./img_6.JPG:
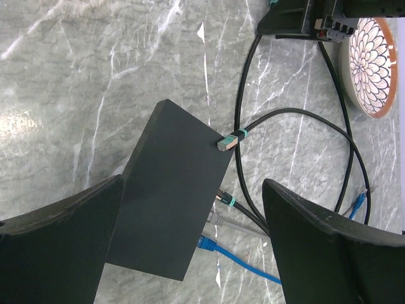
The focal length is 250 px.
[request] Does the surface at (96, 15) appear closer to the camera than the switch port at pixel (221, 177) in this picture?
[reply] Yes.
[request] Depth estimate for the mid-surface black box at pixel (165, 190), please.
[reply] 24.0 centimetres.
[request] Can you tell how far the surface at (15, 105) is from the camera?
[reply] 19.6 centimetres.
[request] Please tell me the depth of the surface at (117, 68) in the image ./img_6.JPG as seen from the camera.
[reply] 24.0 centimetres.
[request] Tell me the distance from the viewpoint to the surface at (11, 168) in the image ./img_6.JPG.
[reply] 19.6 centimetres.
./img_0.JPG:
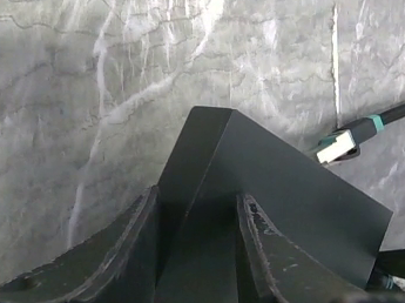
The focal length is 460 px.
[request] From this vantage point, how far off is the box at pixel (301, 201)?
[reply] 16.3 centimetres.
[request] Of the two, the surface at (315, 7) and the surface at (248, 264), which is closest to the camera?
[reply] The surface at (248, 264).
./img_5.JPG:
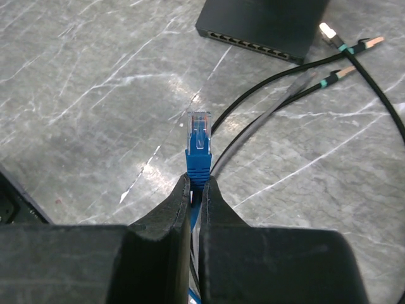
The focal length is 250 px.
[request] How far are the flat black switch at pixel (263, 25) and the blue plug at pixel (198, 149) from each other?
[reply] 27.2 centimetres.
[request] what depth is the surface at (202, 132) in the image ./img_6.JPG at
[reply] 26.4 centimetres.
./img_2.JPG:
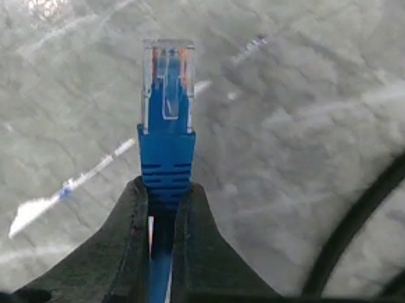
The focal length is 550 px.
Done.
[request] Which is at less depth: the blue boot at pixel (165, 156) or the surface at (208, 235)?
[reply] The surface at (208, 235).
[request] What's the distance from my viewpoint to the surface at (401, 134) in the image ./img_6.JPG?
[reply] 63.2 centimetres.
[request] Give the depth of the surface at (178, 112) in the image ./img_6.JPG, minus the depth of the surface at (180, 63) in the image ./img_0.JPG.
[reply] 8.6 centimetres.
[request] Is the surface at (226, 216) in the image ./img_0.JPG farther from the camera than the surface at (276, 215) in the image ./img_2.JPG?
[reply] No.
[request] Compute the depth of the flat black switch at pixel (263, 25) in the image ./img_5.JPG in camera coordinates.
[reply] 32.8 centimetres.
